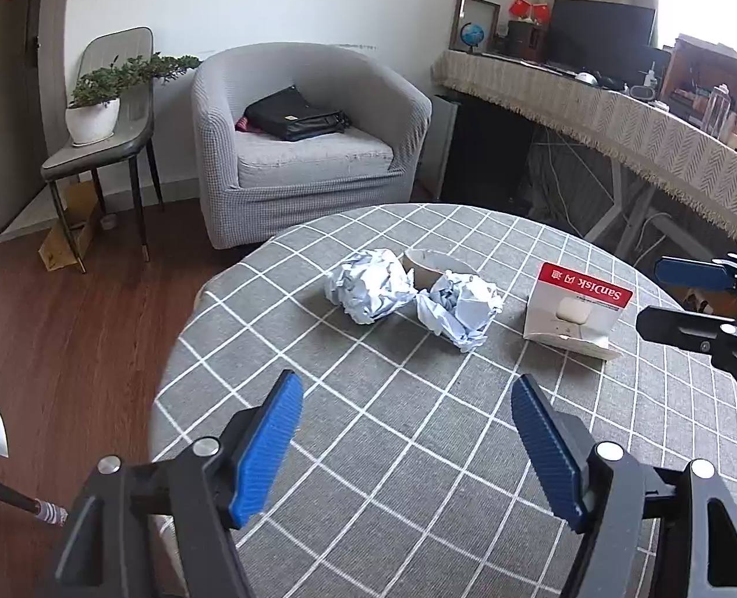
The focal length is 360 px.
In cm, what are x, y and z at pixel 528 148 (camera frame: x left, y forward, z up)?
(-77.6, 151.7, 74.2)

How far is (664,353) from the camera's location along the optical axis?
23.7 cm

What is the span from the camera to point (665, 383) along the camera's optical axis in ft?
0.695

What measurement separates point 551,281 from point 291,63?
4.484 feet

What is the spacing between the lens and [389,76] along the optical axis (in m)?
1.035

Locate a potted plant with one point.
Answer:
[96, 103]

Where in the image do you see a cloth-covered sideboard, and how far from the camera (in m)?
[640, 132], 0.634 m

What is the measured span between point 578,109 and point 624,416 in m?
0.988

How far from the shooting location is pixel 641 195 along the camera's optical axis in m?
0.893

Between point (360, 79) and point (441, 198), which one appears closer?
point (360, 79)

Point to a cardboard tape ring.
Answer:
(434, 266)

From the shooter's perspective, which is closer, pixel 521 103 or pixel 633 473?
pixel 633 473

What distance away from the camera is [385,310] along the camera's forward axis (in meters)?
0.226

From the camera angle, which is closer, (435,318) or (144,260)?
(435,318)

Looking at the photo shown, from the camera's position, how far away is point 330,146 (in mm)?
1011

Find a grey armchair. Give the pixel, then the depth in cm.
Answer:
(303,155), 94.5 cm

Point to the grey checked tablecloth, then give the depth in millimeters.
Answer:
(385, 481), 165 millimeters

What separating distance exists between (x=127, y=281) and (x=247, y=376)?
3.673 ft

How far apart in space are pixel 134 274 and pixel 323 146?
2.565ft

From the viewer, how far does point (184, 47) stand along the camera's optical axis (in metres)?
1.033

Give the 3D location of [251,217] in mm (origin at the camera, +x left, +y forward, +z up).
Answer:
(343, 980, 230)

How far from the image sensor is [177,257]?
1.139 m
